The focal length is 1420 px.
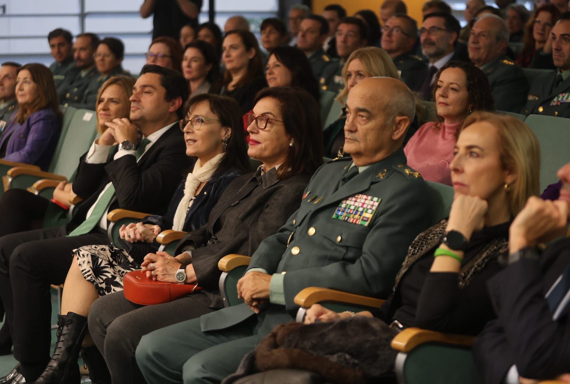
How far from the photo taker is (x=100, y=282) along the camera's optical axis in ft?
18.0

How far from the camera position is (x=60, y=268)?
598cm

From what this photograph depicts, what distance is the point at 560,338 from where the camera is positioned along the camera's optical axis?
2890 mm

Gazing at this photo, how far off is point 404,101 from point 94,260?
1.60 m

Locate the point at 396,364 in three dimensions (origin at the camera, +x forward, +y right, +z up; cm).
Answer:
(329, 26, -40)

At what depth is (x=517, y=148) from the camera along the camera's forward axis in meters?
3.51

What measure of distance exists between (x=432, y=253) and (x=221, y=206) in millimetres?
1731

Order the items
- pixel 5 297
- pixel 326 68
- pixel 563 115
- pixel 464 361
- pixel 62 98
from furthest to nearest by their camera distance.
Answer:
pixel 62 98, pixel 326 68, pixel 563 115, pixel 5 297, pixel 464 361

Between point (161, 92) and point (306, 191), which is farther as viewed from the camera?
point (161, 92)

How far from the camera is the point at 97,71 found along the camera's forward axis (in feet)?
46.6

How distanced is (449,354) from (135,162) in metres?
3.27

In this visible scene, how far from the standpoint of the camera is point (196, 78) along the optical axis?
31.7 ft

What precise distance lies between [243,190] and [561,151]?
1252 millimetres

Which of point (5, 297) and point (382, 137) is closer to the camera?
point (382, 137)

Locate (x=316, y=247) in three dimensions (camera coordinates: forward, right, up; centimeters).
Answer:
(446, 10, -17)

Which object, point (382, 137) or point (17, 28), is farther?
point (17, 28)

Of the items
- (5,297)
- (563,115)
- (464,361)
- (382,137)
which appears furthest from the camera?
(563,115)

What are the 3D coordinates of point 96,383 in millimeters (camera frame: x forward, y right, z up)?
(5505, -735, -743)

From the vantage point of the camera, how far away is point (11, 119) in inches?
392

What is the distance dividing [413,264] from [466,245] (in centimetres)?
56

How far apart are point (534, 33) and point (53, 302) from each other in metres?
5.01

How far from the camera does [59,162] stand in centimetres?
915

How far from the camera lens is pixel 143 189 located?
627 centimetres
